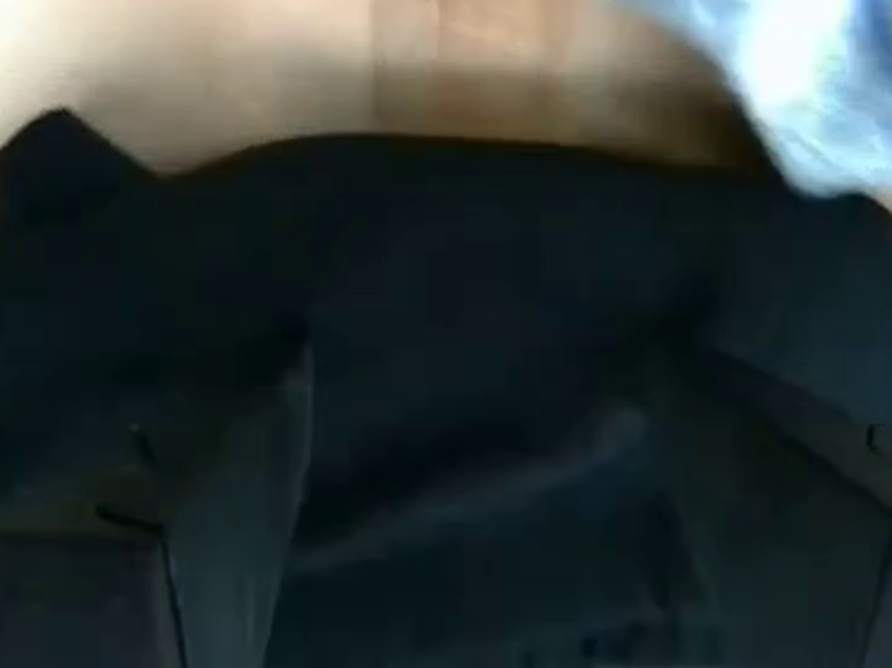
If you want to line up with the small black cloth seen at (426, 312), is it a left or a right move?
Answer: Left, no doubt.
